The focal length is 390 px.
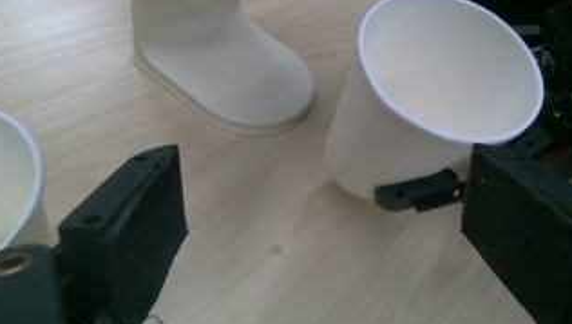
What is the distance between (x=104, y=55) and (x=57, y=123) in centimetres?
7.0

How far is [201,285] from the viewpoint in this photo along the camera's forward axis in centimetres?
20.5

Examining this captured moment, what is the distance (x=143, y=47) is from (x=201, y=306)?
0.177 m

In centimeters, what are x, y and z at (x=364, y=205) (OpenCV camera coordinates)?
(5.2, 2.8, 26.0)

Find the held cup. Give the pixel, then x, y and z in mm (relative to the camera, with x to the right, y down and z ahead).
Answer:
(437, 96), at (78, -34, 200)

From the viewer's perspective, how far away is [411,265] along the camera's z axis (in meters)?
0.241

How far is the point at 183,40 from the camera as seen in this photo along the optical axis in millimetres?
278

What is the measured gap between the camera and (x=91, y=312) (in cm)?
6.8

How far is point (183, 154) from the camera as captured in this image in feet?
0.818

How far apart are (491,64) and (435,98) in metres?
0.032

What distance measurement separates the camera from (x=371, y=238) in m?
0.246

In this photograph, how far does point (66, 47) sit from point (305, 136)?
7.22 inches

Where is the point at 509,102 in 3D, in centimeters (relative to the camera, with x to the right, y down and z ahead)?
(9.7, -2.6, 16.9)

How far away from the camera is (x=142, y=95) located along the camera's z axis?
270 mm

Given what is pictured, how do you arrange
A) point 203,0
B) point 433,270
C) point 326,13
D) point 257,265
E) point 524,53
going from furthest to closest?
1. point 326,13
2. point 203,0
3. point 433,270
4. point 257,265
5. point 524,53

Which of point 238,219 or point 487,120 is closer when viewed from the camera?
point 487,120

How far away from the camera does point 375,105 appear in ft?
0.528
